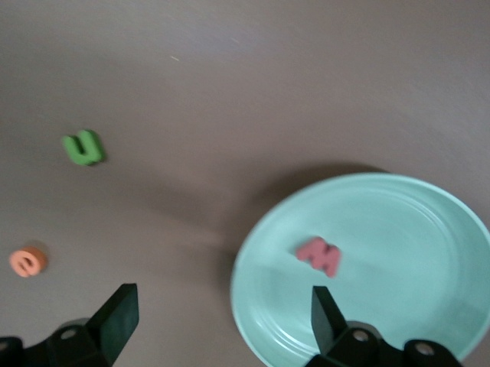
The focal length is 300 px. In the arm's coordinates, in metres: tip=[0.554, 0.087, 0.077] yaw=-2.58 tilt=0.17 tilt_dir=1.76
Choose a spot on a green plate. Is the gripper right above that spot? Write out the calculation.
Green plate: pixel (398, 230)
Where the gripper would land: (238, 231)
Offset right in the image ≈ 0.125 m
Offset up in the image ≈ 0.005 m
Image right, in the arm's axes = (cos(yaw), sin(yaw)) = (cos(-2.58), sin(-2.58)) = (-0.846, -0.533)
Image up, in the arm's axes = (-sin(yaw), cos(yaw)) = (0.533, -0.846)
Move = offset right × image right + offset up × image up = 0.125 × (-0.846, -0.533) + 0.005 × (0.533, -0.846) = (-0.103, -0.071) m
Target = tip + move = (0.554, 0.087) + (-0.103, -0.071) = (0.451, 0.016) m
Length of the move = √((-0.103)² + (-0.071)²) = 0.125 m
Lined up (within 0.02 m)? 0.125 ≥ 0.02, so no
